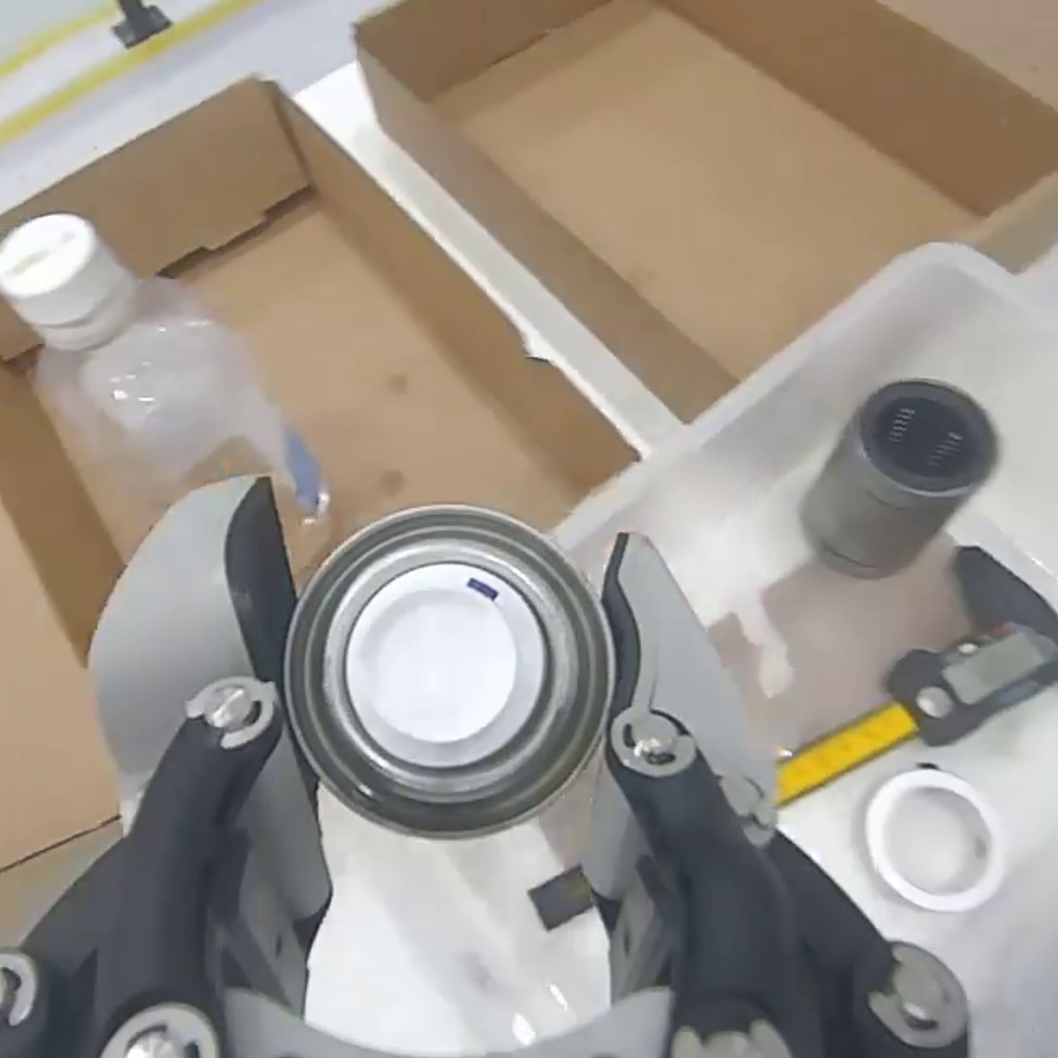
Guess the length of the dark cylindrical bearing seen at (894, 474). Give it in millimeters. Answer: About 86 mm, I think.
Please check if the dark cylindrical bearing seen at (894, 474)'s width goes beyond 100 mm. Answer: nope
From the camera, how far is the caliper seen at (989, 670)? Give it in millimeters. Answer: It's about 288 mm away.
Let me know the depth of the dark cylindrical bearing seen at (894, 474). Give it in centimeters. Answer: Depth: 26.7 cm.
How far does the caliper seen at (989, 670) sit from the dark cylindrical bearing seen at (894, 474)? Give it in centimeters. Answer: Approximately 8.9 cm.
